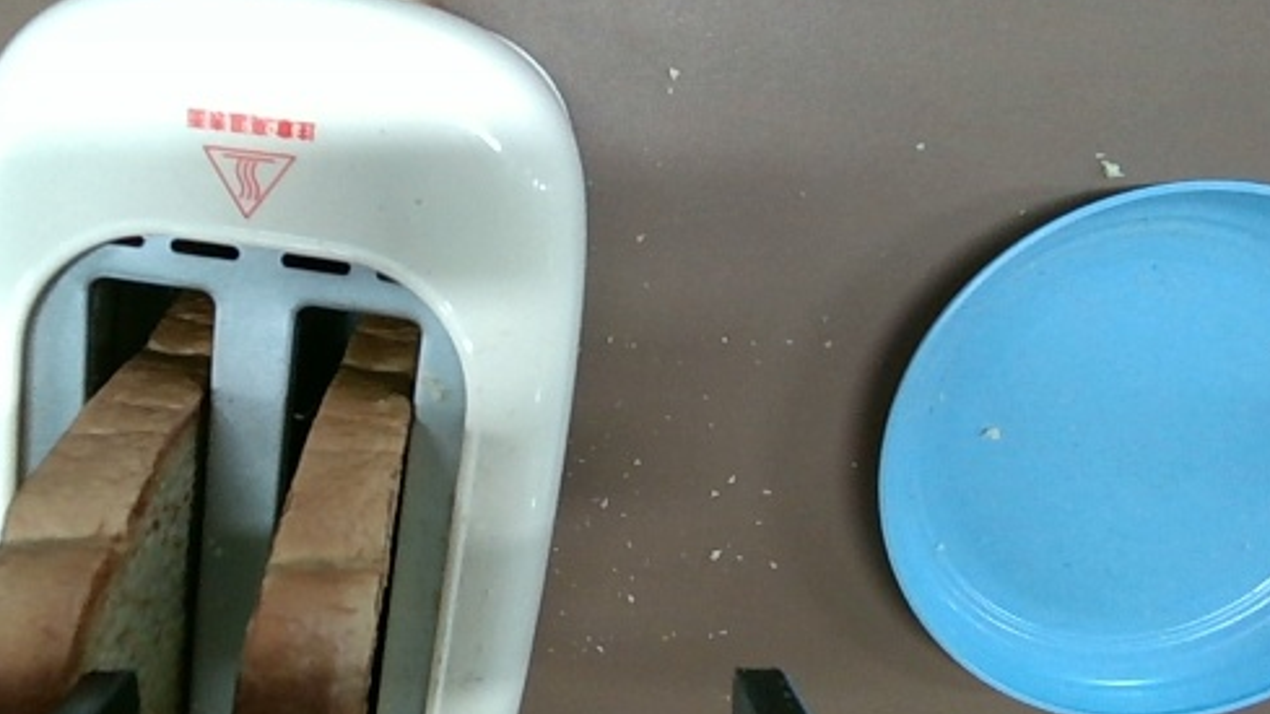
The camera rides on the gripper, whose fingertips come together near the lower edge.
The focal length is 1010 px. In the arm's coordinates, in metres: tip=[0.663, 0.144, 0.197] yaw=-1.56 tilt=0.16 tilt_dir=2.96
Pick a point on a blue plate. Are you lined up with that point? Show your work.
Blue plate: pixel (1102, 460)
Spot straight below the gripper: (458, 563)
Gap right in the picture ≈ 0.221 m
Gap up in the picture ≈ -0.044 m (measured in the arm's xy plane; from this camera angle, the point appears above the landing spot)
Picture right, in the arm's axes = (cos(yaw), sin(yaw)) = (cos(-1.56), sin(-1.56)) = (0.011, -1.000)
Picture up, in the arm's axes = (-sin(yaw), cos(yaw)) = (1.000, 0.011)
Move = gap right × picture right + gap up × picture up = 0.221 × (0.011, -1.000) + (-0.044) × (1.000, 0.011) = (-0.042, -0.221) m
Goal = tip + move = (0.663, 0.144) + (-0.042, -0.221) = (0.621, -0.077) m
Distance to move = √((-0.042)² + (-0.221)²) = 0.225 m
Lined up (within 0.02 m)? 0.225 ≥ 0.02, so no
